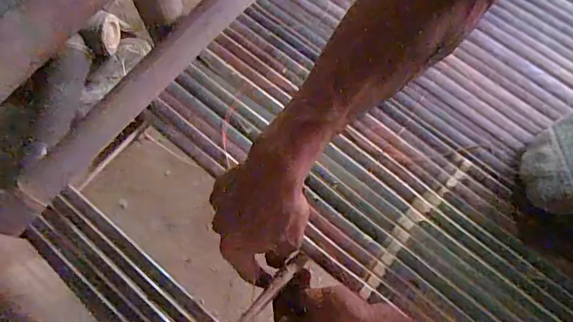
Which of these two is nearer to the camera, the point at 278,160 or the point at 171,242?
the point at 278,160

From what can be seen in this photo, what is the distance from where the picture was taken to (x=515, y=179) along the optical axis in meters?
0.455

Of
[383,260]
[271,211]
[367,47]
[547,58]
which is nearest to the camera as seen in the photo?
[367,47]

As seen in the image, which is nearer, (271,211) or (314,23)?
(271,211)

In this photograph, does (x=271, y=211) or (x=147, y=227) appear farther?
(x=147, y=227)

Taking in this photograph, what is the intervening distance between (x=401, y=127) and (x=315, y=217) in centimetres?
13.0

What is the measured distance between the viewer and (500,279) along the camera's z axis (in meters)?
0.429

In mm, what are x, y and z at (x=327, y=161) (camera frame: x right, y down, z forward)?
(41, 0, 456)

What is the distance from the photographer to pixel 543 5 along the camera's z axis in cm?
51.2

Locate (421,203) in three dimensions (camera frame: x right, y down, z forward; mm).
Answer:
(130, 41, 448)

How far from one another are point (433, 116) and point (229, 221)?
9.31 inches

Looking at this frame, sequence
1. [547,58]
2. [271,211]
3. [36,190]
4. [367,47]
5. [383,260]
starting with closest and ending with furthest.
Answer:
[367,47]
[271,211]
[383,260]
[547,58]
[36,190]

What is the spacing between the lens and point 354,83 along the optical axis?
0.358 m

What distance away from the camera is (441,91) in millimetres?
486

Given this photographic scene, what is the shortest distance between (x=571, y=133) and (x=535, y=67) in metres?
0.088

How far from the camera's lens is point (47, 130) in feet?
2.517

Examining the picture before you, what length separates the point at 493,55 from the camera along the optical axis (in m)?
0.495

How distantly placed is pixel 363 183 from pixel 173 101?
0.700 feet

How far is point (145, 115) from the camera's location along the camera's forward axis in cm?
47.7

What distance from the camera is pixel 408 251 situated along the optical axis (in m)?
0.434

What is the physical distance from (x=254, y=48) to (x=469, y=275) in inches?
12.40

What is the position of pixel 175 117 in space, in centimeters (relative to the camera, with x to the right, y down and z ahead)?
(-11.5, -4.5, 47.4)

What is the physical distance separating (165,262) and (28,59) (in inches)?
15.94
